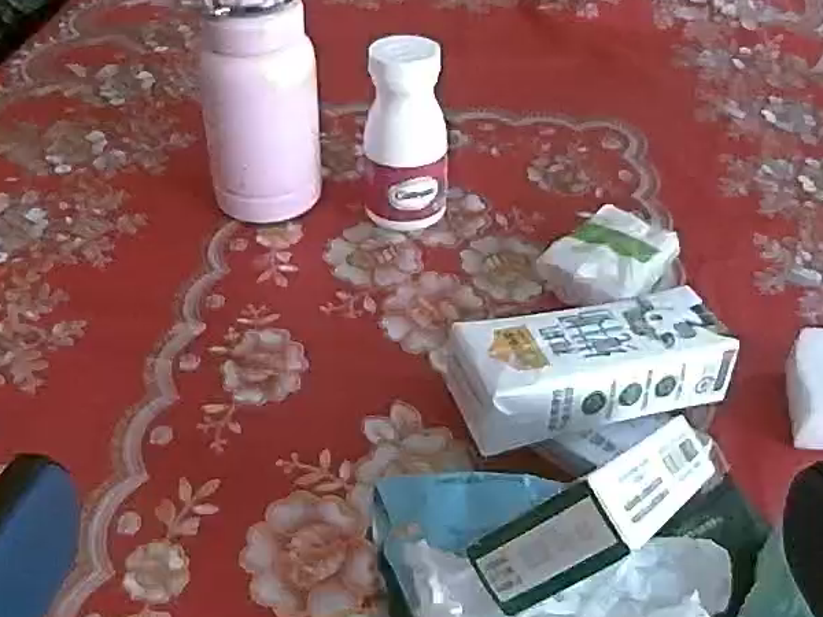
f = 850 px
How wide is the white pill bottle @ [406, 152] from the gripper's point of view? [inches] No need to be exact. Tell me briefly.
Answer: The white pill bottle @ [406, 152] is roughly 2 inches across.
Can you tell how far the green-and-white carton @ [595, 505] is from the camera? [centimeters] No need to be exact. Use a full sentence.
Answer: In this image, the depth of the green-and-white carton @ [595, 505] is roughly 23 centimeters.
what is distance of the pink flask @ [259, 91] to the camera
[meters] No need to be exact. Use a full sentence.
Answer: From where the picture was taken, the pink flask @ [259, 91] is about 0.45 meters away.
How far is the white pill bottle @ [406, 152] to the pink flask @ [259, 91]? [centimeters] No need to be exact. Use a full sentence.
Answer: distance from the white pill bottle @ [406, 152] to the pink flask @ [259, 91] is roughly 9 centimeters
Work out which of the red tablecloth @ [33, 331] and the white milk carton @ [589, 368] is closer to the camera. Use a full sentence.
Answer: Of the white milk carton @ [589, 368] and the red tablecloth @ [33, 331], the one nearer the lens is the white milk carton.
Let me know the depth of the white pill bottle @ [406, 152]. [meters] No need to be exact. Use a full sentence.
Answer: From the lens, the white pill bottle @ [406, 152] is about 0.47 meters away.
